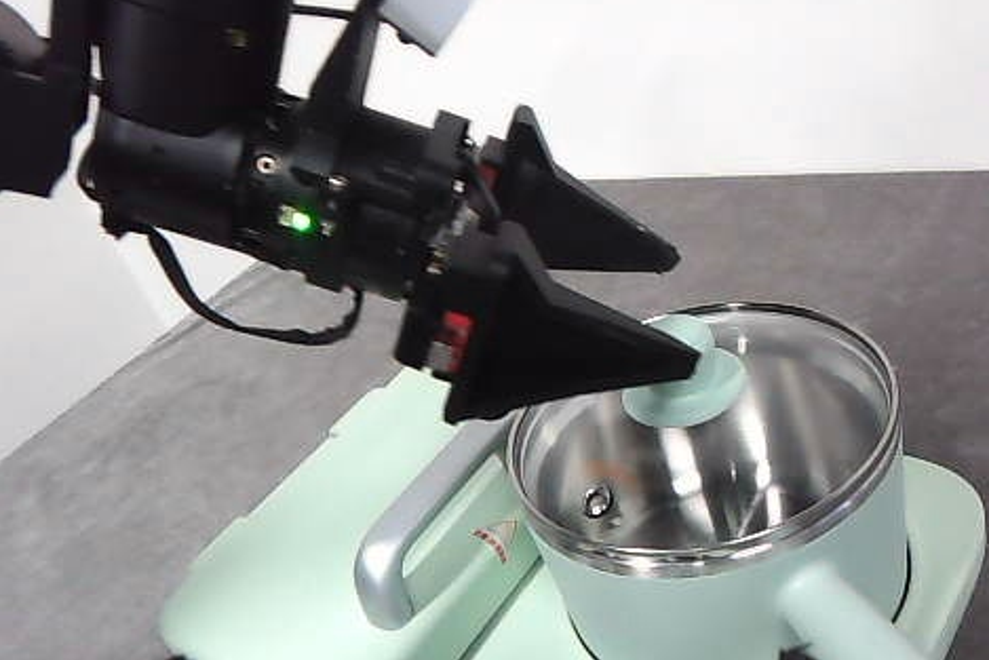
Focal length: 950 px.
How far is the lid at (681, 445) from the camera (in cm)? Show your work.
Physical size: about 15.3 cm
Edges: (521, 497), (895, 378)
Size in the image = sqrt((895 - 521)^2 + (497 - 378)^2) = 392 px
Distance = focal length * physical size / size in the image = 950 * 15.3 / 392 = 37.1 cm
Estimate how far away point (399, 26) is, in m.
0.289
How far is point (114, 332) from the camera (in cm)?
158.9
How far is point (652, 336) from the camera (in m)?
0.341
